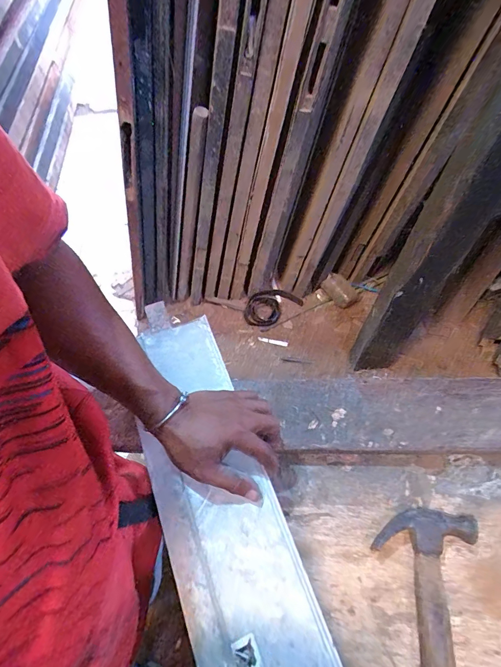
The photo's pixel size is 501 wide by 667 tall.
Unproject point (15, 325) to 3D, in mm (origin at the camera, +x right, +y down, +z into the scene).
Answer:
(-135, -5, 204)

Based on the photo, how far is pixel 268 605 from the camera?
355 millimetres

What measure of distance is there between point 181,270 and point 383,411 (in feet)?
3.352

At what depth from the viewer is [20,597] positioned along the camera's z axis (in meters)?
0.212

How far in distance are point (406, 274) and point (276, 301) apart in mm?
492

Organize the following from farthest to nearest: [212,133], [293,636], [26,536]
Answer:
[212,133] → [293,636] → [26,536]

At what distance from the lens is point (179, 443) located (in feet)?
1.220

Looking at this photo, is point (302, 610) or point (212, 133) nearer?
point (302, 610)

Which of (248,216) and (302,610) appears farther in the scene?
(248,216)

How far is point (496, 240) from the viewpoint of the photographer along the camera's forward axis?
109.4cm

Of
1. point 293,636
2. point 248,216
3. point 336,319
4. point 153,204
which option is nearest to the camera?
point 293,636

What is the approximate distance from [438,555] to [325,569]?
13.4cm

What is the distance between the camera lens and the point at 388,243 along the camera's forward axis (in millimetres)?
1377

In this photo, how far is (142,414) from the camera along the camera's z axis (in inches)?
14.97

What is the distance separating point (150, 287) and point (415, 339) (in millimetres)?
967

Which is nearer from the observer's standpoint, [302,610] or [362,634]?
[302,610]

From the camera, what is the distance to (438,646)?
37.3cm

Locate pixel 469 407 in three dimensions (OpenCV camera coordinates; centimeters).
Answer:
(30.7, 10.4, 50.0)

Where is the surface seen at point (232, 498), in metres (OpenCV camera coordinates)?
(-0.020, 0.184, 0.398)

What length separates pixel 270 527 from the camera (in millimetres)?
389

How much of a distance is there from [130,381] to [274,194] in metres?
0.931

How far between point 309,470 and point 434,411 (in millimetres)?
195

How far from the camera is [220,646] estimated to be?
0.346 meters
